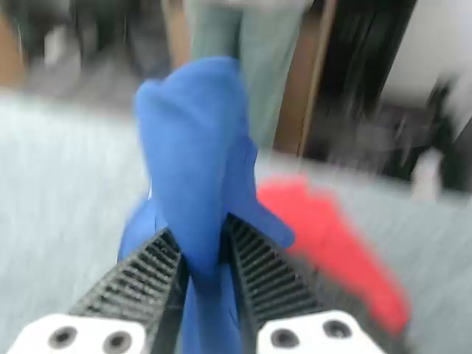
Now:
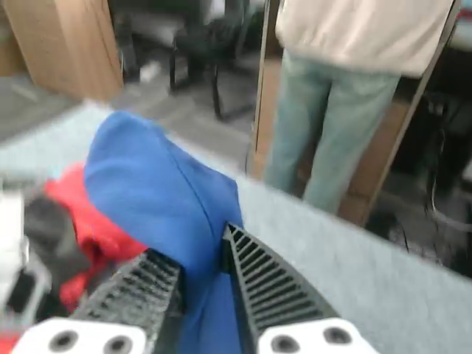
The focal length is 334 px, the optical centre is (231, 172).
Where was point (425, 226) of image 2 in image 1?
[358, 140]
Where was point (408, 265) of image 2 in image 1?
[329, 174]
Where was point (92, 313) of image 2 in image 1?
on the gripper
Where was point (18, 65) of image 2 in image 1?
out of view
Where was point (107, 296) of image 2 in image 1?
on the gripper
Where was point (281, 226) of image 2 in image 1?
hidden
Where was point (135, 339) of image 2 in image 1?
on the gripper
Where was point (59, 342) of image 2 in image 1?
on the gripper
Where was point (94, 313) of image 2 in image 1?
on the gripper
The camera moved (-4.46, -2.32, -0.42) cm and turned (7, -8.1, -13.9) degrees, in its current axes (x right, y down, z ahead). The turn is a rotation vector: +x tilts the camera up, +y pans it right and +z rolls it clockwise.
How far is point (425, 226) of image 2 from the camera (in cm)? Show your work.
Match in image 1: (358, 140)
Lens distortion: small
Corrected for the turn = (358, 140) rotated by (-7, 8.1, 13.9) degrees = (415, 219)
Parallax in x = 415 - 425 = -10 px
Pixels from centre = 415 - 231 = 184 px
Depth = (focal length × move right - pixels from centre × move ahead) / parallax = (334 × (-4.46) - 184 × (-0.42)) / (-10) = (-1489.64 - (-77.28)) / (-10) = -1412.36 / (-10) = 141.2 cm
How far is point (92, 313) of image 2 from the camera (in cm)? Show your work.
Match in image 1: it moves with the camera, so can't triangulate
Depth ≈ 8.1 cm
